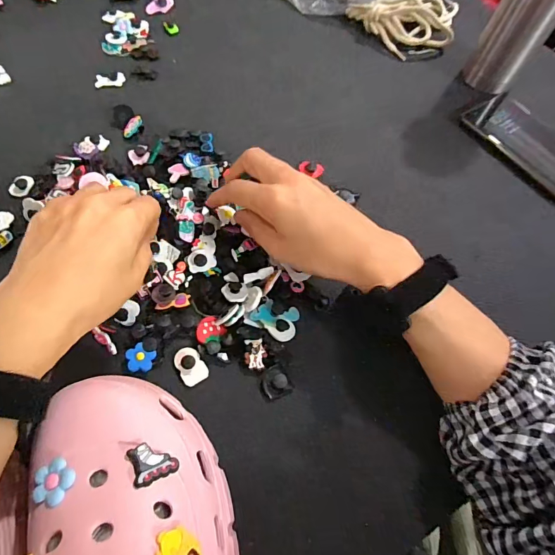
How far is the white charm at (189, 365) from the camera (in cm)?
32.5
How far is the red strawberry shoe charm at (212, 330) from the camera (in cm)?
33.4
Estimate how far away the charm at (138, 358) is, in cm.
32.2
